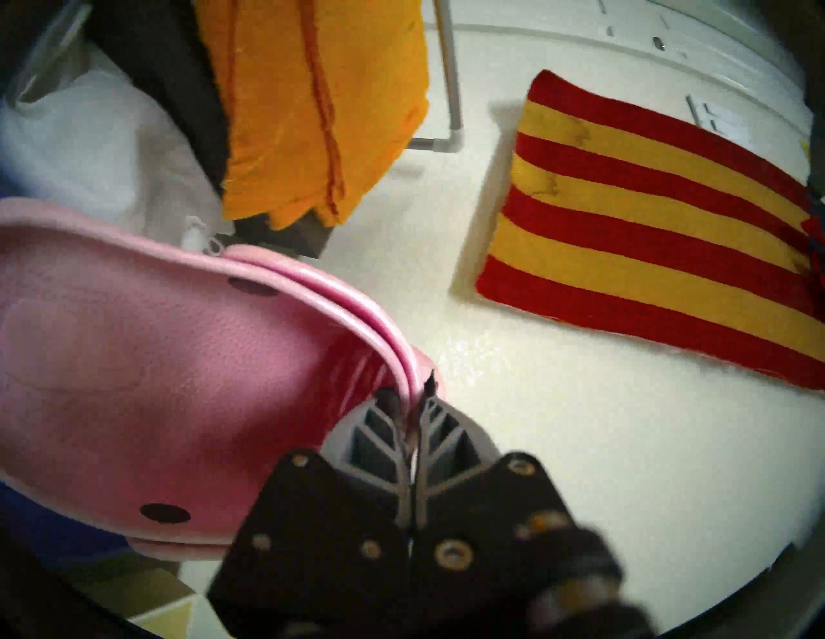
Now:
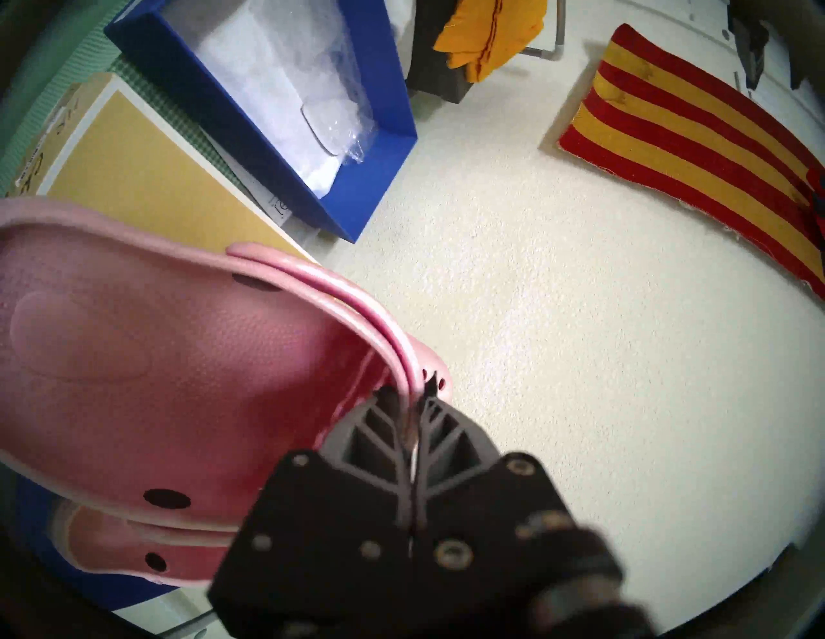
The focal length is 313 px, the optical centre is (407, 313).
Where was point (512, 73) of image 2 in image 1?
[400, 174]
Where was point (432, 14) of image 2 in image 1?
[215, 150]
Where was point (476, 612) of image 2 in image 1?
on the gripper
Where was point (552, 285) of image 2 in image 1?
hidden
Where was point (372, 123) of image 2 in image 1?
hidden
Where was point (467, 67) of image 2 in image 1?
[315, 211]
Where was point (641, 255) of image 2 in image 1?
[617, 442]
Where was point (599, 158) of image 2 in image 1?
[536, 299]
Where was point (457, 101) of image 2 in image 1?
[315, 255]
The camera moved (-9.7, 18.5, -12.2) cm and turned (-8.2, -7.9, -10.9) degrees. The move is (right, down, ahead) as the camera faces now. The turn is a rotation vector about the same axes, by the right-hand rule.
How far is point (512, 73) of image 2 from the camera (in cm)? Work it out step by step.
Match in image 1: (400, 174)
Lens distortion: too large to triangulate
Depth ≈ 48.0 cm
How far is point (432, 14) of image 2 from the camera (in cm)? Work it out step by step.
Match in image 1: (215, 150)
Lens distortion: too large to triangulate
Depth ≈ 29.0 cm
